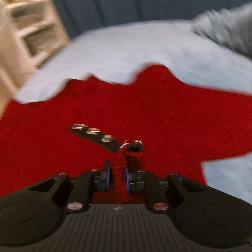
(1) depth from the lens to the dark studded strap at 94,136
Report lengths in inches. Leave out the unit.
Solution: 8.8
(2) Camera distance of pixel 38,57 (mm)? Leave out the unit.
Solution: 803
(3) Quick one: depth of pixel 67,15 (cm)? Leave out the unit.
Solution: 86.1
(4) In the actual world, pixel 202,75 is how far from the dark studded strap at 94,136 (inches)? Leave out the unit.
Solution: 11.3
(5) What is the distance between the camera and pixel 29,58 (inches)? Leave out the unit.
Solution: 28.6
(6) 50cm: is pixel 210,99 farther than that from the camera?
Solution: no
